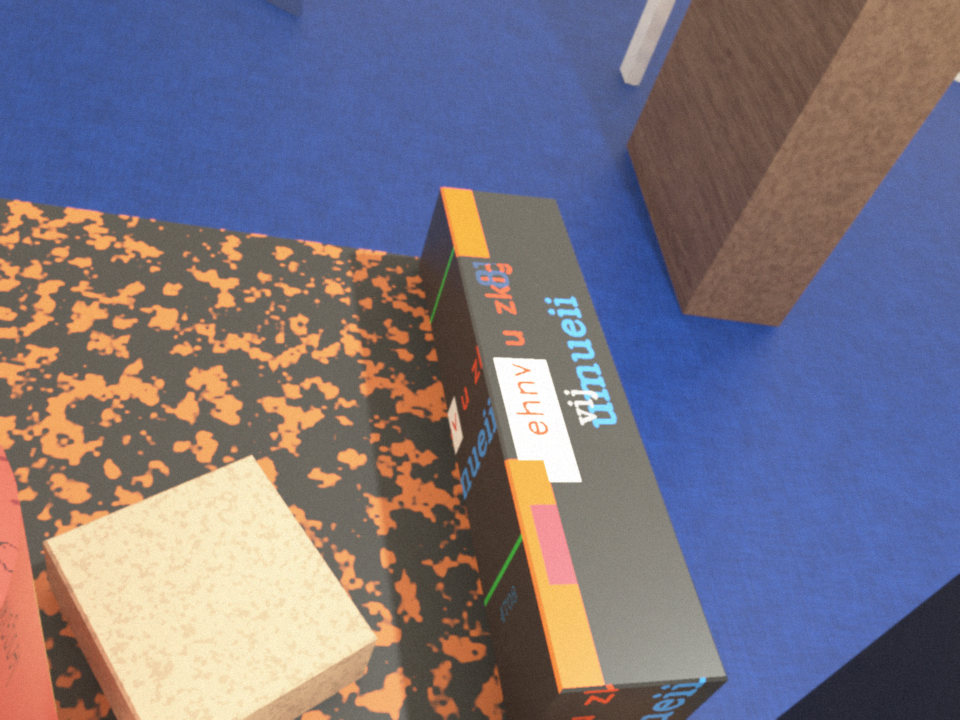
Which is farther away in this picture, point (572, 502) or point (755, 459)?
point (755, 459)
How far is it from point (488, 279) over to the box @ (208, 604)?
around 13.4 cm
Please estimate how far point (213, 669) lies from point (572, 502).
around 9.8 cm
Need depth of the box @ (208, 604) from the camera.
around 21.3 cm
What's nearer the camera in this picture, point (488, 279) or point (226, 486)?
point (226, 486)
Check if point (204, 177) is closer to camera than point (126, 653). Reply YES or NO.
NO
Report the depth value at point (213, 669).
around 20.3 cm
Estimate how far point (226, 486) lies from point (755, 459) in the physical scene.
around 122.5 cm
